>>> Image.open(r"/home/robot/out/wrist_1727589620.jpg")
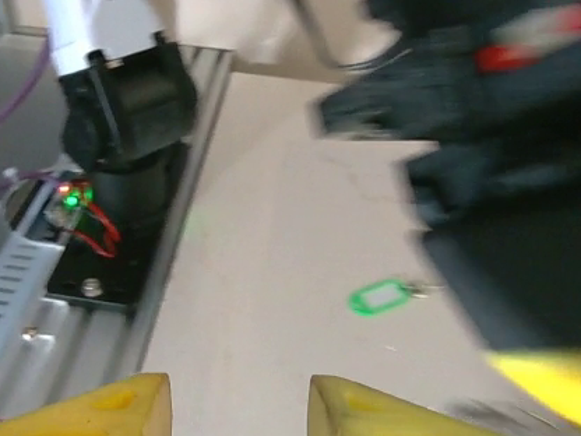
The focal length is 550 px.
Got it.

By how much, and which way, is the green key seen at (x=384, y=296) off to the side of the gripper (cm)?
10.8 centimeters right
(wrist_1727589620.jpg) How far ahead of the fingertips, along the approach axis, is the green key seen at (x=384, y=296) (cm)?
about 26.6 centimeters
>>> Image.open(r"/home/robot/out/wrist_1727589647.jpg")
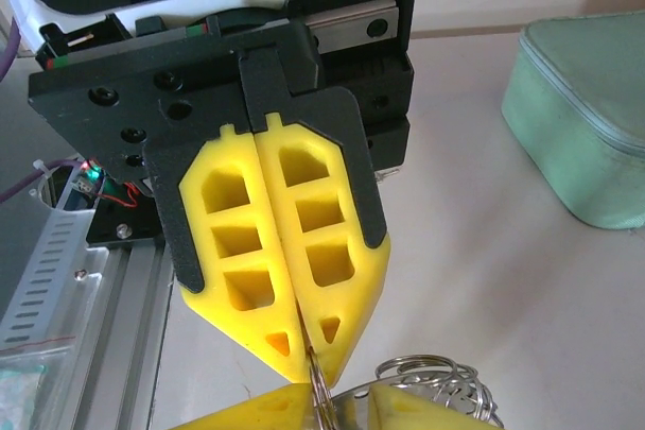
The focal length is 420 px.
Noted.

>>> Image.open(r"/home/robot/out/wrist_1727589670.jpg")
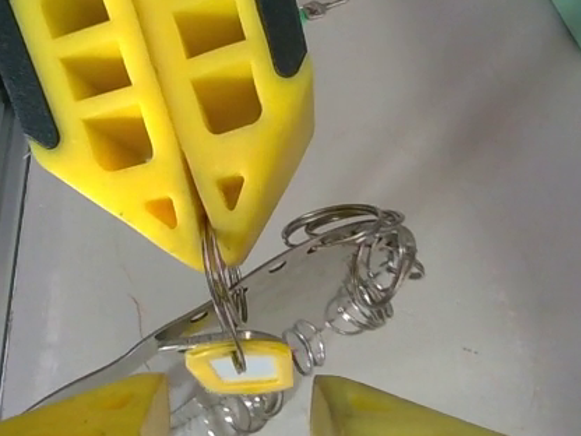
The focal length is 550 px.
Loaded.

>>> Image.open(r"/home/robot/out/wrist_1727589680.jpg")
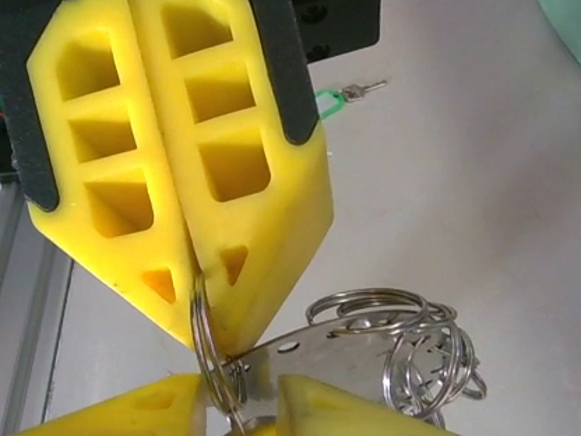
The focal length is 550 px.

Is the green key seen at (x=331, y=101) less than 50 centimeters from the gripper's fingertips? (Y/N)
Y
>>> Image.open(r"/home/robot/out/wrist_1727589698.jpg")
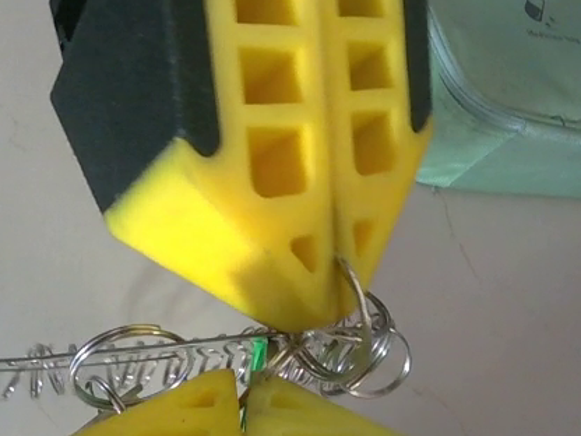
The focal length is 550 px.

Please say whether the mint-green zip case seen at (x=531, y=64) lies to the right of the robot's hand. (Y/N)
Y
